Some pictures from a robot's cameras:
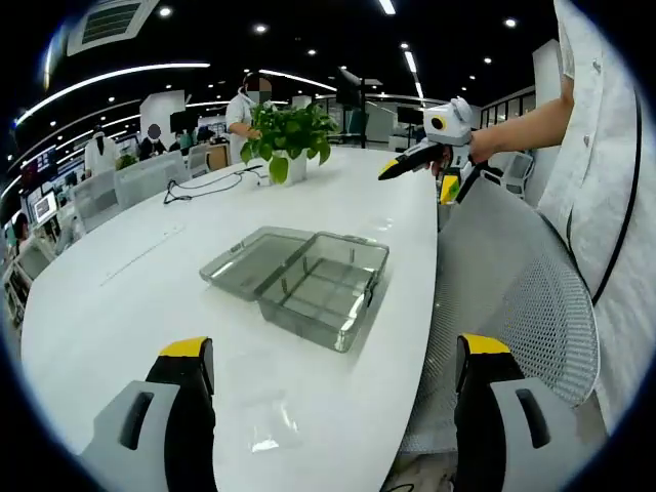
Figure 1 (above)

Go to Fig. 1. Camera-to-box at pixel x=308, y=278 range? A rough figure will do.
311 mm

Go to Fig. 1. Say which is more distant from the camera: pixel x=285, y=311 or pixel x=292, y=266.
pixel x=292, y=266

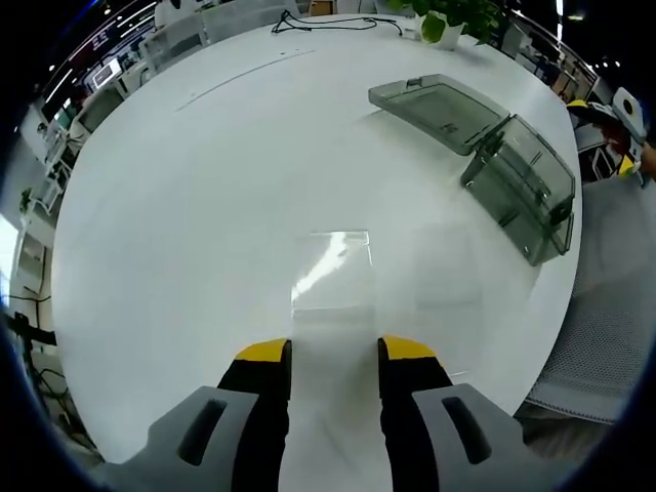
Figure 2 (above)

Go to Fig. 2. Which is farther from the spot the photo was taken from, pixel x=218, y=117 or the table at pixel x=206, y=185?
pixel x=218, y=117

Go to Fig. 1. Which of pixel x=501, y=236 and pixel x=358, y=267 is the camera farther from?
pixel x=358, y=267

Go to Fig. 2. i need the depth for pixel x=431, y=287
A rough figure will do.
133 mm

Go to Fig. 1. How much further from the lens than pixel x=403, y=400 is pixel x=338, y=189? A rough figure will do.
533 mm

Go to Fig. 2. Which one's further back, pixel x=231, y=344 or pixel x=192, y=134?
pixel x=192, y=134

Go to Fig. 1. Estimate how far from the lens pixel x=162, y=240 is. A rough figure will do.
406 mm

